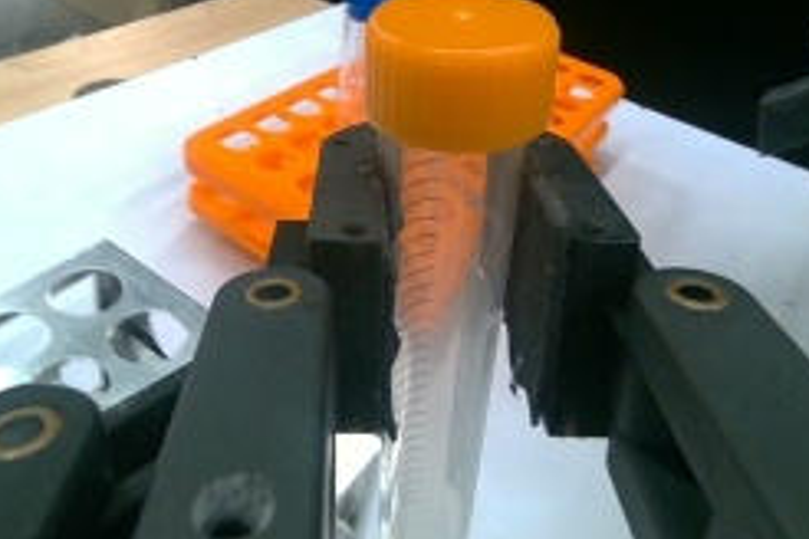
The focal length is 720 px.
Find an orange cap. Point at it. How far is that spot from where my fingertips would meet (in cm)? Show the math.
Where the fingertips would meet: at (431, 186), depth ≈ 11.2 cm
Orange cap: at (462, 47), depth ≈ 7.8 cm
Ahead = object depth - fingertip depth = 7.8 - 11.2 = -3.4 cm
Right of the fingertips ≈ 0.0 cm
Down from the fingertips ≈ -1.6 cm
Total distance = √(ahead² + right² + down²) = √((-3.4)² + 0.0² + (-1.6)²) = 3.8 cm
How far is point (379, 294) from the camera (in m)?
0.081
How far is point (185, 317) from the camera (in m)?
0.186
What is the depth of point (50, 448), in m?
0.057
